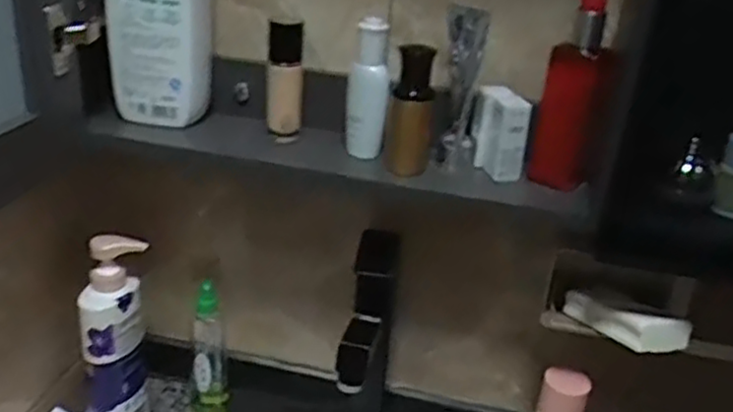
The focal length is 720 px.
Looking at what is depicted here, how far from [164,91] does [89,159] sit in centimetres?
17.6

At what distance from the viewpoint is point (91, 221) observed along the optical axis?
2.790ft

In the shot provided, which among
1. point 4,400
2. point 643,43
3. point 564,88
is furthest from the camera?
point 4,400

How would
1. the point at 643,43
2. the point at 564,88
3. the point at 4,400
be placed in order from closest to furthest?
the point at 643,43, the point at 564,88, the point at 4,400

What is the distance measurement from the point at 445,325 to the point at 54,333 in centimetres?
44.1

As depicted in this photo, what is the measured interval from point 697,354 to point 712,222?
164mm

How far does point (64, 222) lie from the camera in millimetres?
822

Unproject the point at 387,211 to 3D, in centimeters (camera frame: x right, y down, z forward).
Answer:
(2.2, 0.6, 75.2)

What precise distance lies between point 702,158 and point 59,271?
0.676m

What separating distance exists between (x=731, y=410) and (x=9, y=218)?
815 millimetres

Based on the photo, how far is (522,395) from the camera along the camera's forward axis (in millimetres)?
845

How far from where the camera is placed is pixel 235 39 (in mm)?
755

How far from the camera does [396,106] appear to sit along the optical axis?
2.072 ft

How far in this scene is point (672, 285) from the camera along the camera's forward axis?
2.088 ft

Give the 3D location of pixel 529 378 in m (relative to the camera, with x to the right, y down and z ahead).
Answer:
(0.186, 0.198, 0.828)

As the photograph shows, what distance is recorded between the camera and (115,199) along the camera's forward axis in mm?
844

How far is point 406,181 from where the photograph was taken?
65.0 centimetres

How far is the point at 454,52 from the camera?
65.7 centimetres

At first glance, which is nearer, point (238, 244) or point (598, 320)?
point (598, 320)

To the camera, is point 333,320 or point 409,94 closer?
point 409,94

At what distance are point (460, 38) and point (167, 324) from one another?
0.514 metres

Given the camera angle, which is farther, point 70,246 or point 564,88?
point 70,246

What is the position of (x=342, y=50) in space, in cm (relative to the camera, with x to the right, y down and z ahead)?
(-2.4, -15.5, 72.2)
